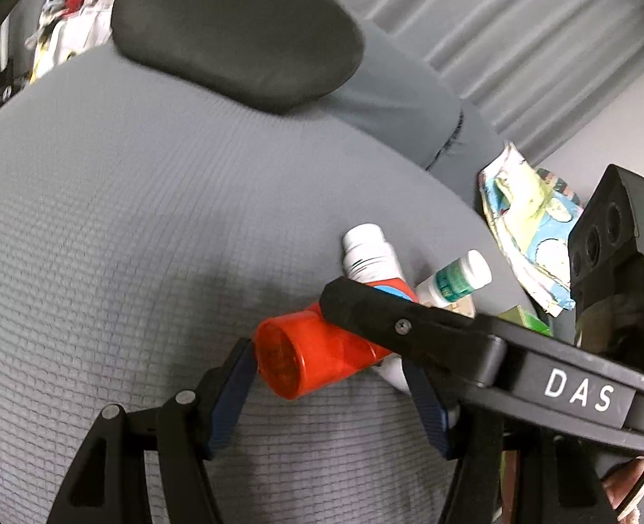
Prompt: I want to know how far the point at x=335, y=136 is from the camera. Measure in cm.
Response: Approximately 41.1 cm.

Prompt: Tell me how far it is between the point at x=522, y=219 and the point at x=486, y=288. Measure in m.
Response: Approximately 0.443 m.

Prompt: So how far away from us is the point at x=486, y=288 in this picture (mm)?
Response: Approximately 466 mm.

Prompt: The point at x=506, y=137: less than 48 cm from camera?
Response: No.

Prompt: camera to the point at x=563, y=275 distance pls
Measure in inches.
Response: Approximately 24.4 in.

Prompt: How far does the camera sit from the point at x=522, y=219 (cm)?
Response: Approximately 71.0 cm.

